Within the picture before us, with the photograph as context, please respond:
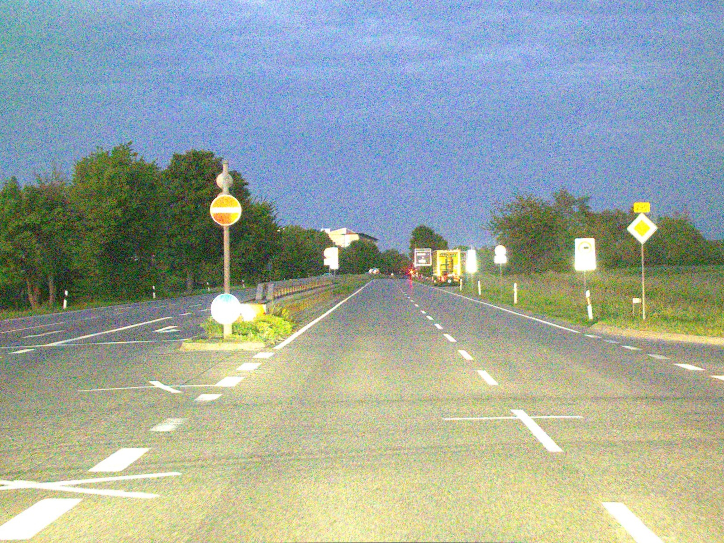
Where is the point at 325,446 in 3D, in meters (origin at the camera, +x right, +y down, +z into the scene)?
(-0.32, 1.51, 13.48)

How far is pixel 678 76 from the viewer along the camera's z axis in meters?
40.7

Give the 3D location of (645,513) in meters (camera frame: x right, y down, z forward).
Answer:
(1.82, 1.55, 9.96)

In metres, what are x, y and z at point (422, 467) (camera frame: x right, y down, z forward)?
(0.47, 1.53, 12.14)

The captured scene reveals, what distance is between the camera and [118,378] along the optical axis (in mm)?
22125

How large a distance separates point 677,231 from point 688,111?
124 inches

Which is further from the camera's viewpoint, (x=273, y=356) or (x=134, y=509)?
(x=273, y=356)

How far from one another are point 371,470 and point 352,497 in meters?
1.43

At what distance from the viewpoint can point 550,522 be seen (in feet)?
31.1

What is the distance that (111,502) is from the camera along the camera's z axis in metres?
10.2

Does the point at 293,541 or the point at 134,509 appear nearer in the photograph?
the point at 293,541

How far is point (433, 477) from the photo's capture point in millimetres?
11595

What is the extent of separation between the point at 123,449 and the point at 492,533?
498 cm

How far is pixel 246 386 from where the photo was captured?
20.2 metres

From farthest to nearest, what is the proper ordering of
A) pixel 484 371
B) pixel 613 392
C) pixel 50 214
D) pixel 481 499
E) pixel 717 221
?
pixel 50 214, pixel 717 221, pixel 484 371, pixel 613 392, pixel 481 499

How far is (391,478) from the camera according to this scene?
456 inches

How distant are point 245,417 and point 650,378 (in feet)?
27.8

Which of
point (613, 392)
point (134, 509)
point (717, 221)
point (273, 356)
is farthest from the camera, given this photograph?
point (717, 221)

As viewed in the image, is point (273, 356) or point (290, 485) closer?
point (290, 485)

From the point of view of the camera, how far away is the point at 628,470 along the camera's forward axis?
1206cm

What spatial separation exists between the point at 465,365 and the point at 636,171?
694 inches

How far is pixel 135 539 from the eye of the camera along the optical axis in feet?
29.2

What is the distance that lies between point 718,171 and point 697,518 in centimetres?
3212
